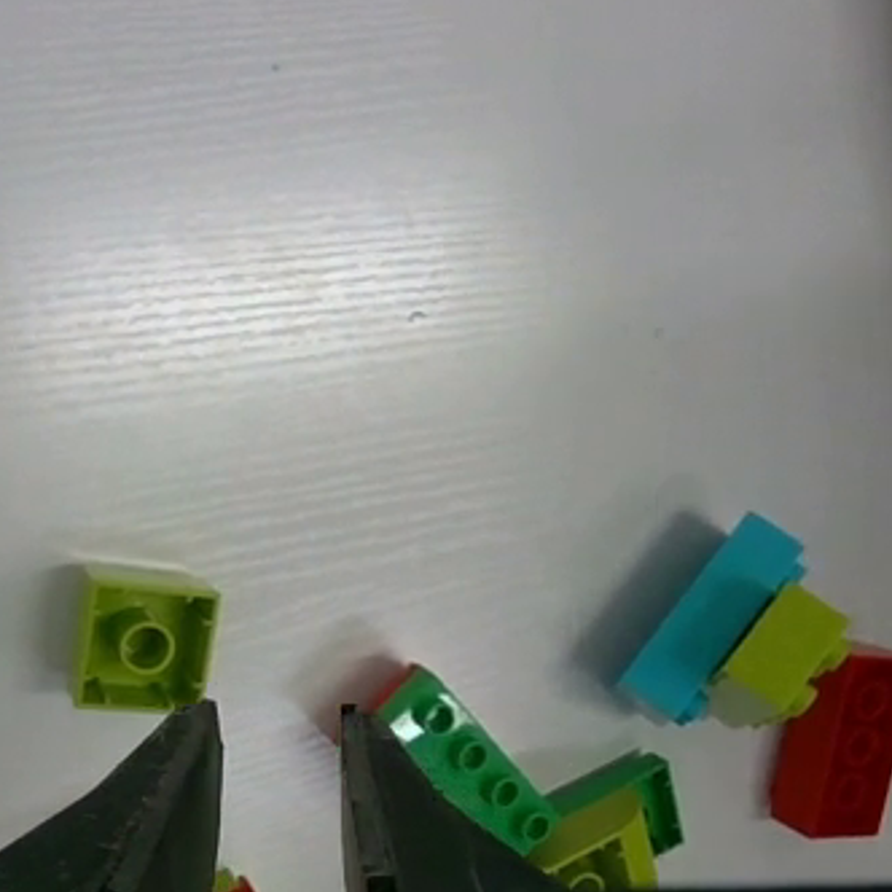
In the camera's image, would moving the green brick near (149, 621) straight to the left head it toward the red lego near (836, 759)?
no
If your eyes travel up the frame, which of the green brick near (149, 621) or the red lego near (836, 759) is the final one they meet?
the green brick
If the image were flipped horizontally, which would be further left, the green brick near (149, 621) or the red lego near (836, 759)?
the red lego
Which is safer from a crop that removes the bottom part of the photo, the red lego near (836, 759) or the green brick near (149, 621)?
the green brick
